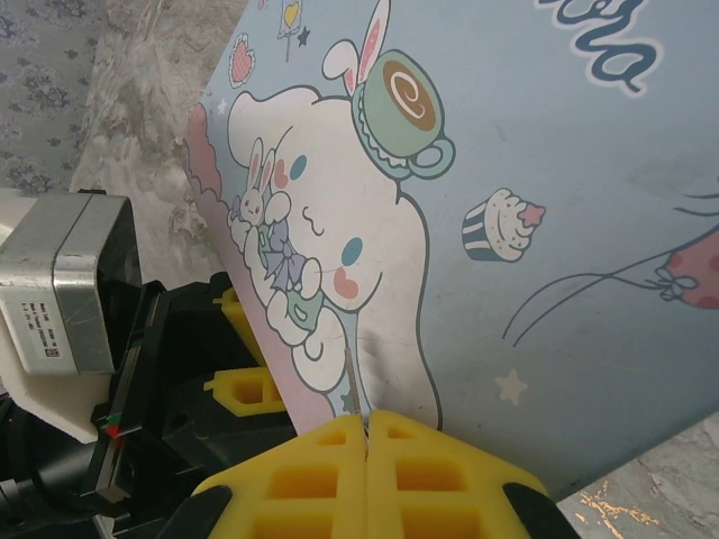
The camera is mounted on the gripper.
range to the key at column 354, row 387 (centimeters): 10.9
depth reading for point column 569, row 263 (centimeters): 8.0
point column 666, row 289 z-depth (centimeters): 7.0
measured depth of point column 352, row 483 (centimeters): 6.5
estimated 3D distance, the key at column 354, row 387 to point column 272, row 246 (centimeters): 5.2
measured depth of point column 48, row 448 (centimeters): 15.0
